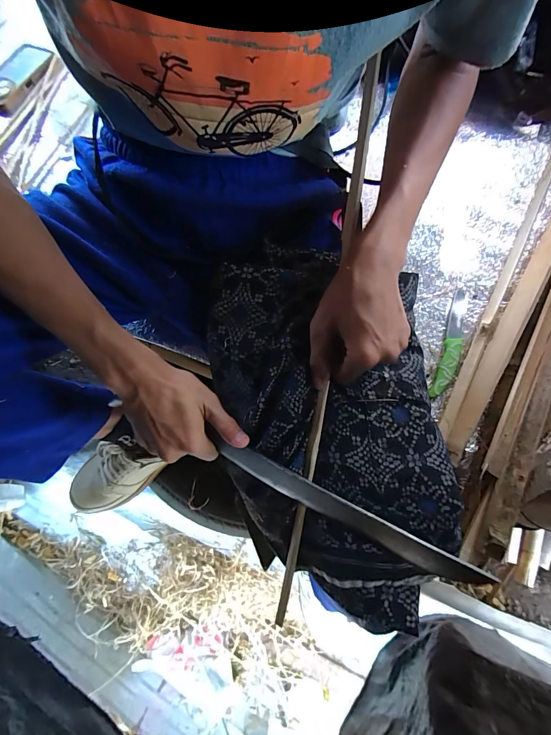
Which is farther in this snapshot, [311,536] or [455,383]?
[455,383]

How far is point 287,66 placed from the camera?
22.4 centimetres

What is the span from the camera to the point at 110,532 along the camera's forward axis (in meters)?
0.924

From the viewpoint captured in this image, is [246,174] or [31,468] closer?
[246,174]

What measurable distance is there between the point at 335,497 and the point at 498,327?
1.133 ft

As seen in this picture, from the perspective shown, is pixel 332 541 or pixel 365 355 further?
pixel 332 541

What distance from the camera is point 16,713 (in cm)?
37.8

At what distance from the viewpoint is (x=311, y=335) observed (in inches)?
12.23

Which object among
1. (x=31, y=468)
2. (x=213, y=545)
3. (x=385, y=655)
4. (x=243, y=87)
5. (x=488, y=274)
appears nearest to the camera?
(x=243, y=87)

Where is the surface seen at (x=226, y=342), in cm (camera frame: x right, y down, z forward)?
(-5.0, -2.6, 34.8)

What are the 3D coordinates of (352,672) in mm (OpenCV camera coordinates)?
(188, 743, 825)

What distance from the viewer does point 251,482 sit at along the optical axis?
361 millimetres

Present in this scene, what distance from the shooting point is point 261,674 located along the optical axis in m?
0.801

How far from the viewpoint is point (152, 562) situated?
34.90 inches

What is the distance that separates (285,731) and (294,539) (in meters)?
0.801

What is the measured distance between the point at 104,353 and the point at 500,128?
0.727 metres

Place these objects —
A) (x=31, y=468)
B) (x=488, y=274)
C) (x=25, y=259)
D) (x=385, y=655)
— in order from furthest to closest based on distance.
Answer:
(x=385, y=655), (x=488, y=274), (x=31, y=468), (x=25, y=259)

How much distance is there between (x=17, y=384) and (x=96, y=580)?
2.545 feet

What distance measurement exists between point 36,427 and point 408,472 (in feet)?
1.348

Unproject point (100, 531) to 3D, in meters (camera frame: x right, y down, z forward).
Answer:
(-0.480, 0.451, 0.930)

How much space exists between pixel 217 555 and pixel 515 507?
0.700 meters

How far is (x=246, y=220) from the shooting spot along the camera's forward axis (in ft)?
1.118

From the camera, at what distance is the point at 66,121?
60.3 centimetres
